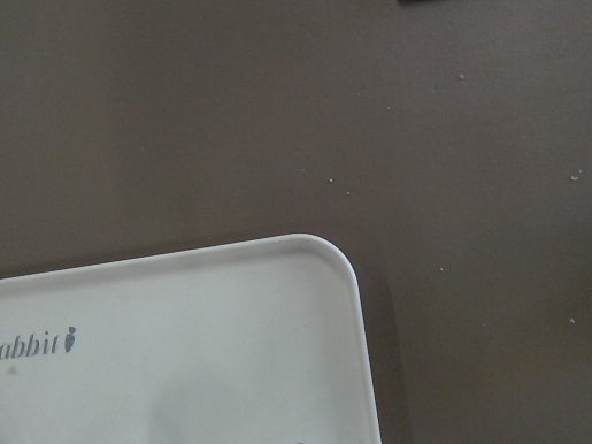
| pixel [18, 232] range from camera | 0.370 meters |
| pixel [383, 194] camera distance | 0.313 meters |
| point-to-point distance pixel [275, 148]–pixel [571, 266] | 0.182 meters |
| distance camera to pixel [275, 148] | 0.331 meters |
| more distant of pixel [571, 266] / pixel [138, 388] | pixel [138, 388] |
| distance from pixel [94, 48] to pixel [138, 388] | 0.229 meters |
